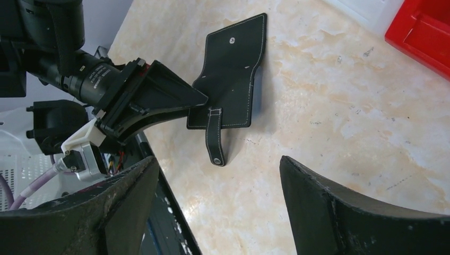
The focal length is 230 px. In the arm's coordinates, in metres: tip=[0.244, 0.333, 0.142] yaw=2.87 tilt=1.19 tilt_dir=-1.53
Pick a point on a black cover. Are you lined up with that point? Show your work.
Black cover: at (236, 42)
Spot straight below the gripper: (293, 168)
Gap right in the image ≈ -0.065 m
Gap up in the image ≈ 0.173 m
Image right, in the arm's axes = (cos(yaw), sin(yaw)) = (cos(2.87), sin(2.87)) = (-0.963, 0.268)
Image up, in the arm's axes = (-sin(yaw), cos(yaw)) = (-0.268, -0.963)
Move = gap right × image right + gap up × image up = -0.065 × (-0.963, 0.268) + 0.173 × (-0.268, -0.963) = (0.016, -0.184) m
Goal = tip + move = (0.244, 0.333) + (0.016, -0.184) = (0.260, 0.149) m
Distance to move = √(0.016² + (-0.184)²) = 0.185 m
Lined up (within 0.02 m)? 0.185 ≥ 0.02, so no
